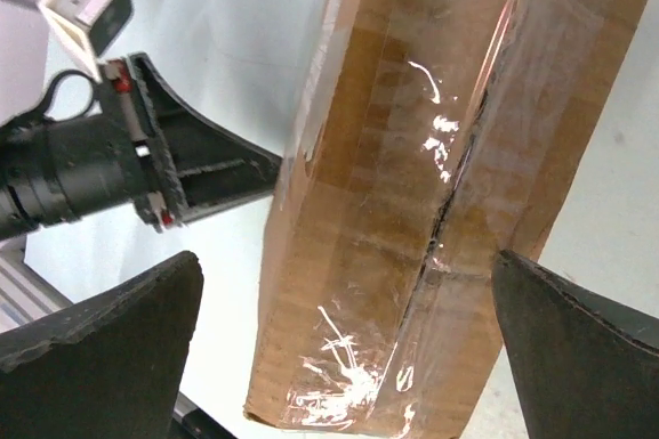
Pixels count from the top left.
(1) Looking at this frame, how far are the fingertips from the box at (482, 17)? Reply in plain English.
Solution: The box at (482, 17) sits 7.9 cm from the gripper's fingertips.
